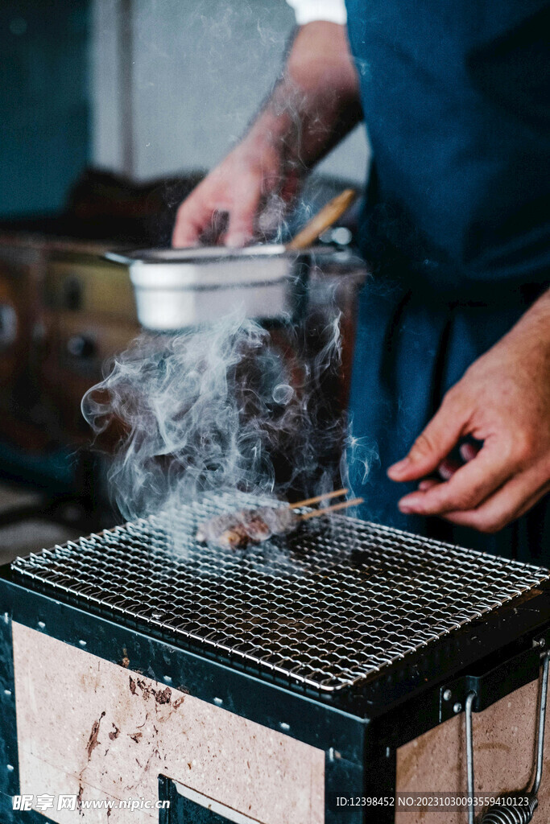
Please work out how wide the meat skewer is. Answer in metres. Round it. 0.03 m.
